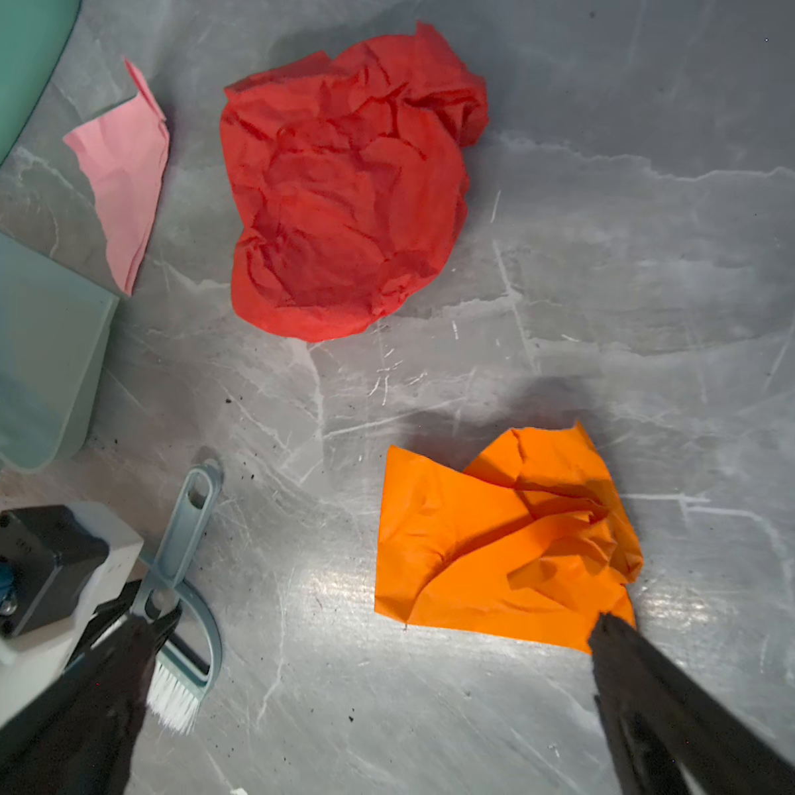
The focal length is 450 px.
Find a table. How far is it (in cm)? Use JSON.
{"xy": [715, 275], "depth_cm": 15.3}
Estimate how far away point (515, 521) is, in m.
0.176
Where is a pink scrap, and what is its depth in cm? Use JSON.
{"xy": [126, 179], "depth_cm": 24.1}
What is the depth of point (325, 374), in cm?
21.3
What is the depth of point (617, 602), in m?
0.164
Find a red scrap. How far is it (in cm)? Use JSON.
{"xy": [342, 186], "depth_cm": 17.6}
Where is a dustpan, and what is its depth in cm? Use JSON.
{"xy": [26, 345], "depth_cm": 29.0}
